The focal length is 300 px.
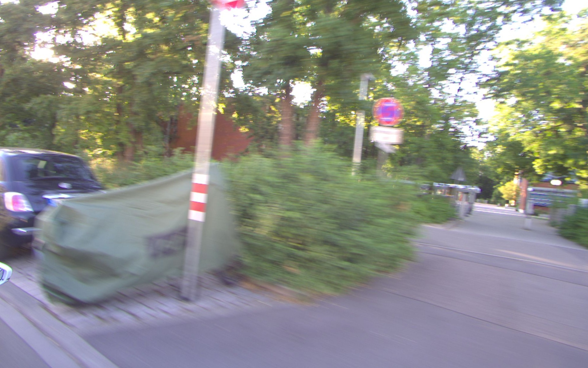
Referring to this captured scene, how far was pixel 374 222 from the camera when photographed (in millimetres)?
4812

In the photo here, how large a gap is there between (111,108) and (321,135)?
42.4 feet

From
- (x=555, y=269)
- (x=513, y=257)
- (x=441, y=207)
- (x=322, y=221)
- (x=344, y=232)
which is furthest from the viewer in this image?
(x=441, y=207)

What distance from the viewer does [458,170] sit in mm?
16656

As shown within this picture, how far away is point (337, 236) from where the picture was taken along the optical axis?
13.9ft

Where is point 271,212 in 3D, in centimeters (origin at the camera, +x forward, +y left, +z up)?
(424, 34, -28)

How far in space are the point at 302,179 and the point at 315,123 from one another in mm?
1971

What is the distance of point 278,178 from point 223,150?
27008 mm

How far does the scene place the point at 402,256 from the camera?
5.69 metres

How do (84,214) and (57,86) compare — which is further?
(57,86)

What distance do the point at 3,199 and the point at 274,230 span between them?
139 inches

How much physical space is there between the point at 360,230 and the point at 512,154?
35.2m

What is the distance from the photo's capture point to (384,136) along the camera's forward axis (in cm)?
671

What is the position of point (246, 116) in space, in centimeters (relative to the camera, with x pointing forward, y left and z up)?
(1261, 202, 302)

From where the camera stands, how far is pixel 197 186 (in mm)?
3289

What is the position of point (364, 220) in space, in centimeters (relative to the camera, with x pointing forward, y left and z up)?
(502, -115, -45)

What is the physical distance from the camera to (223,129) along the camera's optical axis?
30843 mm

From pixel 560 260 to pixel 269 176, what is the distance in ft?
27.2

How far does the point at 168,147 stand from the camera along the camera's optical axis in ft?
94.8

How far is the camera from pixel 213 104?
3271 mm

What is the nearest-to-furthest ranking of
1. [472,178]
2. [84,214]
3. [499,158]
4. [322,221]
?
[84,214] < [322,221] < [472,178] < [499,158]

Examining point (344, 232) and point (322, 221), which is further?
point (344, 232)

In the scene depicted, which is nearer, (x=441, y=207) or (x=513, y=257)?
(x=513, y=257)
